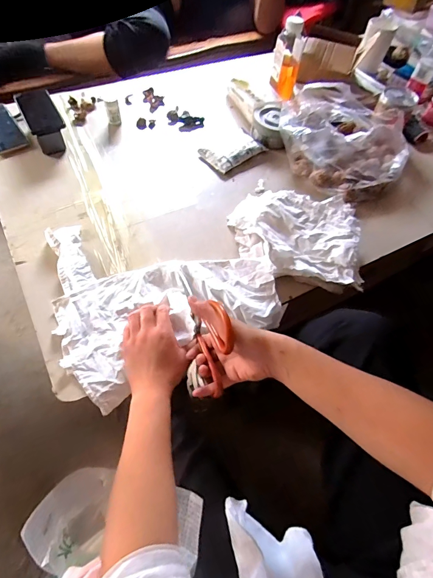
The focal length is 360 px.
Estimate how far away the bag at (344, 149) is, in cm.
81.3
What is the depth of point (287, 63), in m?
0.817
